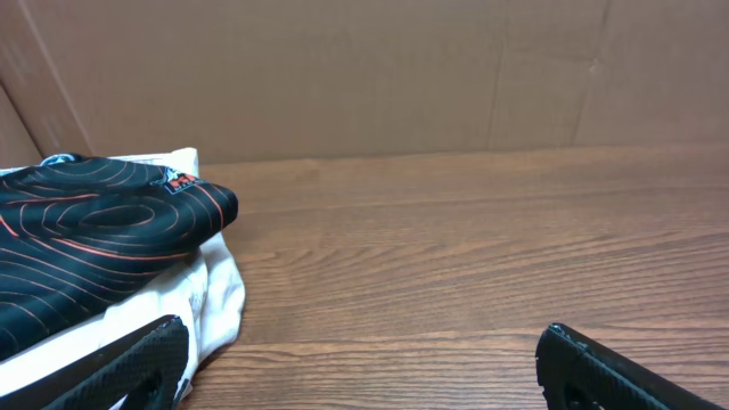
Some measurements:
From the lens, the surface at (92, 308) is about 23.2 centimetres away.
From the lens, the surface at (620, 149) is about 60.3 centimetres away.
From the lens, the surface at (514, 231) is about 41.5 centimetres away.
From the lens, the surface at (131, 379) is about 7.3 centimetres away.
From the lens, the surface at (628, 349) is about 27.8 centimetres away.
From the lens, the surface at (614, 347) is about 27.9 centimetres away.
